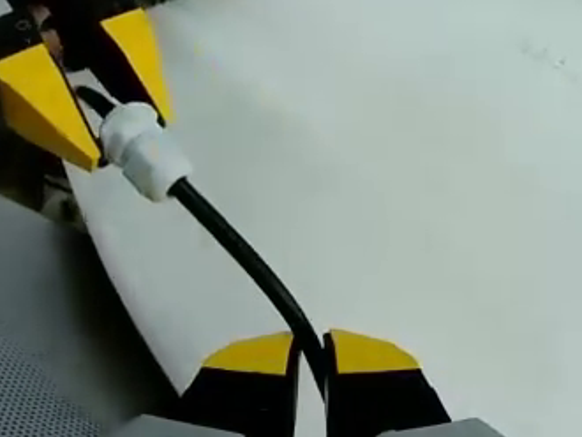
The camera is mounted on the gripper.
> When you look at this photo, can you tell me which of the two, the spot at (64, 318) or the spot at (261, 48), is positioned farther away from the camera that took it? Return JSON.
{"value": "spot at (261, 48)"}
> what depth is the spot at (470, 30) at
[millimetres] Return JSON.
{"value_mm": 452}
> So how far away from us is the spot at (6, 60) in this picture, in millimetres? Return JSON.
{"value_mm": 89}
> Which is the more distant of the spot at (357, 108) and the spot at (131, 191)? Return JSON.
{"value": "spot at (357, 108)"}
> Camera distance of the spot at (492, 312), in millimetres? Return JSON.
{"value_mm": 234}
